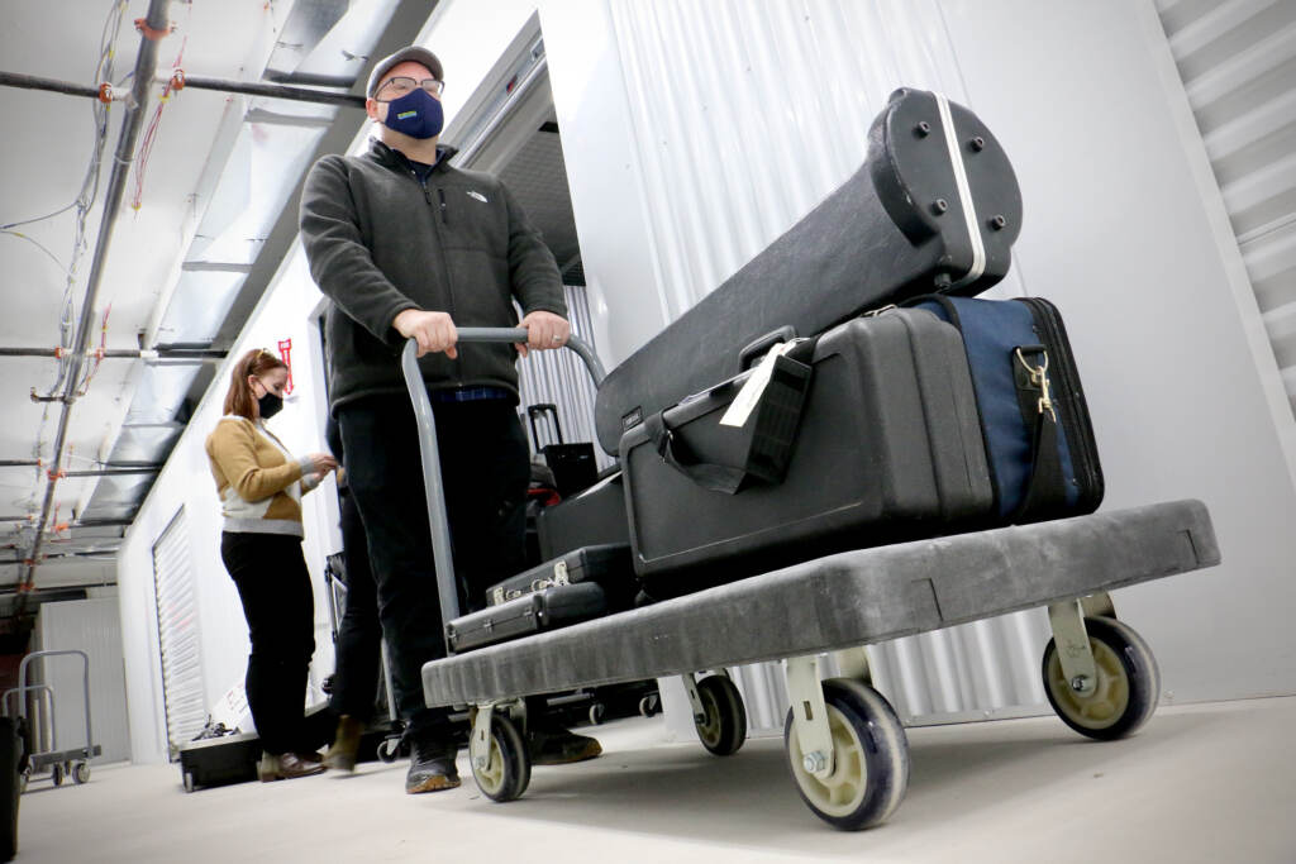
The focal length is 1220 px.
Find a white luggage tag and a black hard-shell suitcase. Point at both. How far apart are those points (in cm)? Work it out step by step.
White luggage tag: at (754, 387), depth ≈ 161.4 cm
Black hard-shell suitcase: at (844, 257), depth ≈ 179.6 cm
Gap in the image plane ≈ 24.8 cm
Depth gap = 179.6 - 161.4 = 18.2 cm
Distance = sqrt(gap in the image plane^2 + depth gap^2) = sqrt(24.8^2 + 18.2^2) = 30.8 cm
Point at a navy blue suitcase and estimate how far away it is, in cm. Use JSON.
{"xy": [1028, 406], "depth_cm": 168.6}
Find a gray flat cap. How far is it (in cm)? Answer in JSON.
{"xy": [401, 58], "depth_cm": 296.3}
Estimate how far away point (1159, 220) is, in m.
1.949
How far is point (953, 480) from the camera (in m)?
1.559
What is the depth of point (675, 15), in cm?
304.9
